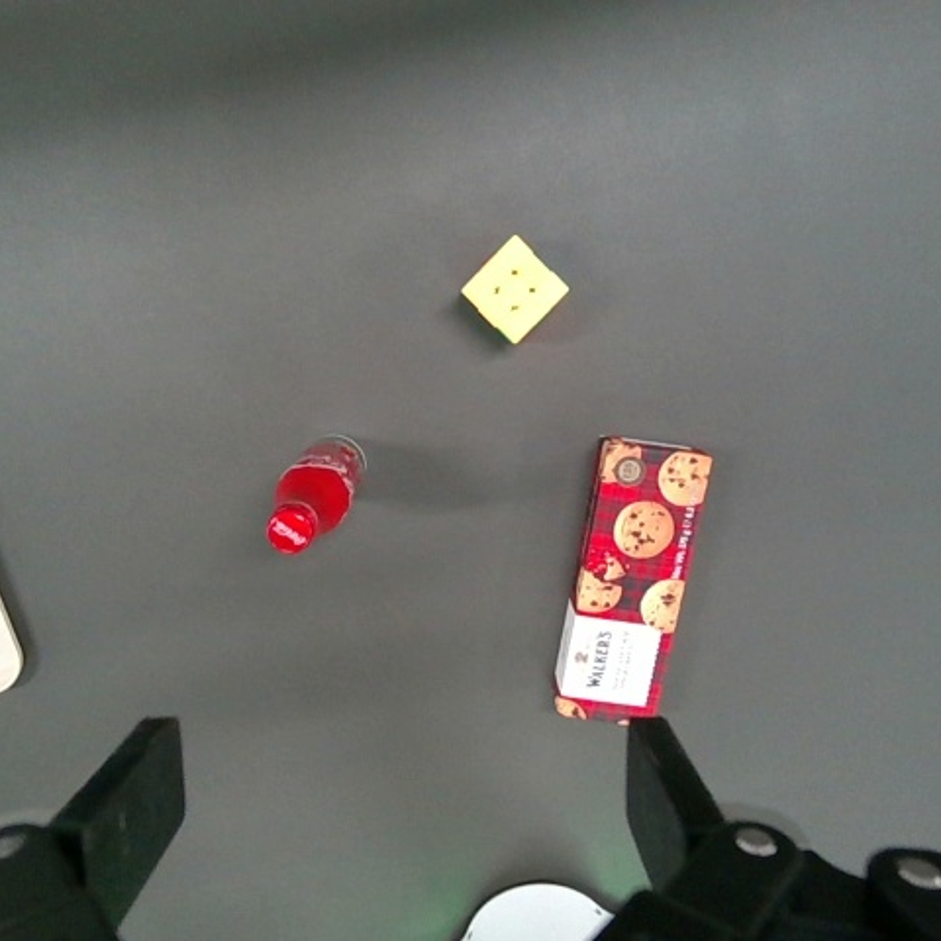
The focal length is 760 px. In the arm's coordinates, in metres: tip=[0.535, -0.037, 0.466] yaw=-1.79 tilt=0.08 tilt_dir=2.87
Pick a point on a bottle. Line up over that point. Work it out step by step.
Bottle: at (314, 489)
Spot straight below the gripper: (437, 415)
Offset right in the image ~ -0.080 m
Offset up in the image ~ -0.029 m
Image right, in the arm's axes = (cos(yaw), sin(yaw)) = (cos(-1.79), sin(-1.79)) = (-0.217, -0.976)
Image up, in the arm's axes = (-sin(yaw), cos(yaw)) = (0.976, -0.217)
Move = offset right * image right + offset up * image up = -0.080 * (-0.217, -0.976) + (-0.029) * (0.976, -0.217) = (-0.011, 0.084) m
Goal = tip + move = (0.535, -0.037) + (-0.011, 0.084) = (0.524, 0.047) m
Length of the move = sqrt((-0.011)**2 + 0.084**2) = 0.085 m
Lined up before moving (within 0.02 m)? 0.085 >= 0.02, so no
